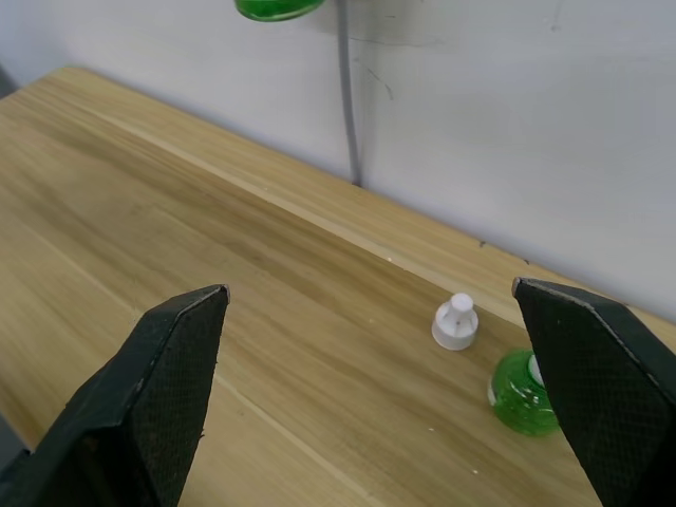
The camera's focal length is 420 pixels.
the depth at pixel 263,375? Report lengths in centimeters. Estimated at 27.0cm.
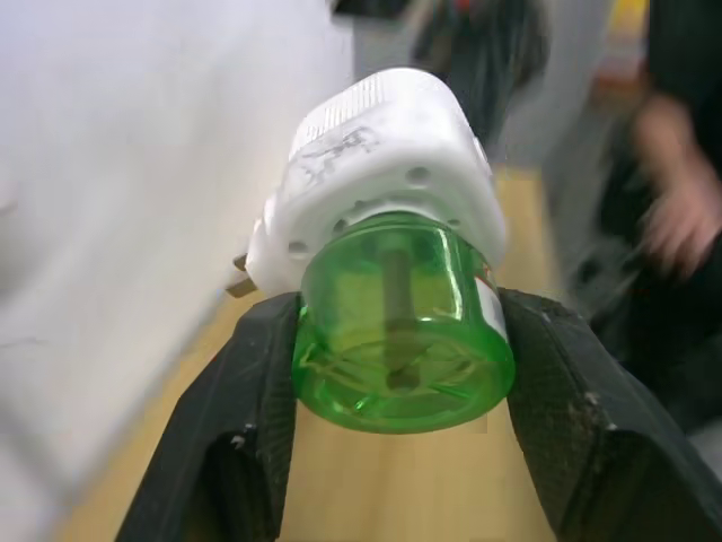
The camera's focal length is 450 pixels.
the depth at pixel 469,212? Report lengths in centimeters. Estimated at 9.7cm.
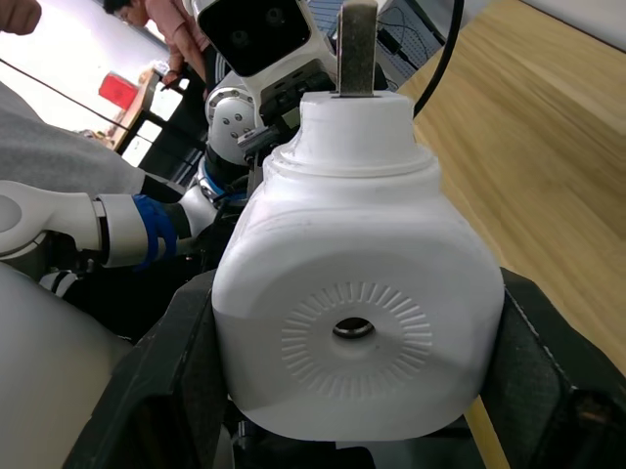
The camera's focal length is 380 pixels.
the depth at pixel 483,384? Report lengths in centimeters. Estimated at 8.5cm.
